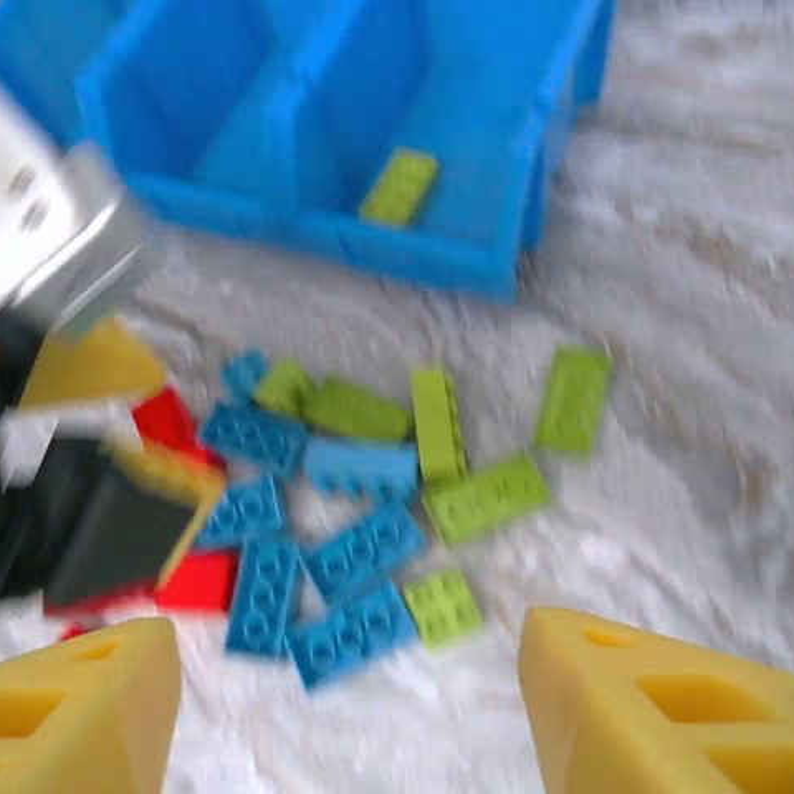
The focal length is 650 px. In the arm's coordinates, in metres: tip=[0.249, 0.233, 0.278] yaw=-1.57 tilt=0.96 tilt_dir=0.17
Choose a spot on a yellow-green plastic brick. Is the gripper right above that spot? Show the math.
Yellow-green plastic brick: pixel (498, 495)
Spot straight below the gripper: (474, 714)
Gap right in the picture: about 0.025 m
Gap up in the picture: about 0.107 m
Picture right, in the arm's axes = (cos(yaw), sin(yaw)) = (cos(-1.57), sin(-1.57)) = (0.001, -1.000)
Picture up, in the arm's axes = (-sin(yaw), cos(yaw)) = (1.000, 0.001)
Move = gap right * picture right + gap up * picture up = 0.025 * (0.001, -1.000) + 0.107 * (1.000, 0.001) = (0.107, -0.025) m
Target = tip + move = (0.249, 0.233) + (0.107, -0.025) = (0.356, 0.208) m
Distance to move = sqrt(0.107^2 + (-0.025)^2) = 0.110 m
Lined up (within 0.02 m)? 0.110 >= 0.02, so no
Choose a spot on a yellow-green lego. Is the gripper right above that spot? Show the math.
Yellow-green lego: pixel (396, 197)
Spot straight below the gripper: (474, 714)
Gap right in the picture: about -0.016 m
Gap up in the picture: about 0.318 m
Picture right, in the arm's axes = (cos(yaw), sin(yaw)) = (cos(-1.57), sin(-1.57)) = (0.001, -1.000)
Picture up, in the arm's axes = (-sin(yaw), cos(yaw)) = (1.000, 0.001)
Move = gap right * picture right + gap up * picture up = -0.016 * (0.001, -1.000) + 0.318 * (1.000, 0.001) = (0.318, 0.016) m
Target = tip + move = (0.249, 0.233) + (0.318, 0.016) = (0.567, 0.249) m
Distance to move = sqrt(0.318^2 + 0.016^2) = 0.318 m
Lined up (within 0.02 m)? 0.318 >= 0.02, so no
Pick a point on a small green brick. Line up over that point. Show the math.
Small green brick: pixel (576, 396)
Spot straight below the gripper: (474, 714)
Gap right in the picture: about 0.076 m
Gap up in the picture: about 0.161 m
Picture right, in the arm's axes = (cos(yaw), sin(yaw)) = (cos(-1.57), sin(-1.57)) = (0.001, -1.000)
Picture up, in the arm's axes = (-sin(yaw), cos(yaw)) = (1.000, 0.001)
Move = gap right * picture right + gap up * picture up = 0.076 * (0.001, -1.000) + 0.161 * (1.000, 0.001) = (0.161, -0.076) m
Target = tip + move = (0.249, 0.233) + (0.161, -0.076) = (0.410, 0.157) m
Distance to move = sqrt(0.161^2 + (-0.076)^2) = 0.178 m
Already lined up (within 0.02 m)? 0.178 >= 0.02, so no
